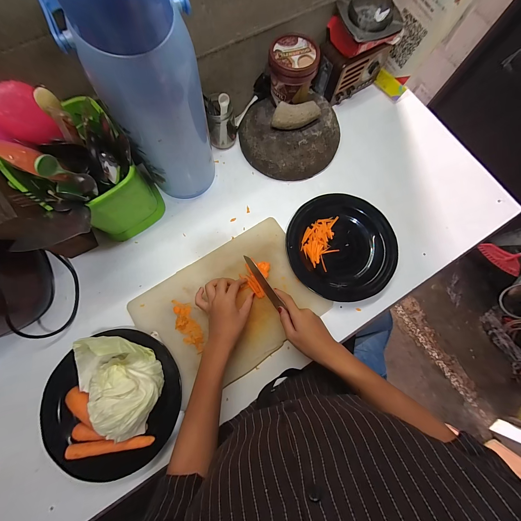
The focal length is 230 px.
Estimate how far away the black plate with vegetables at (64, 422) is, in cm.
37.3
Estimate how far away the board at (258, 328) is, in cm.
46.1
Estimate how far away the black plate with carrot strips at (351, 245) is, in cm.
49.1
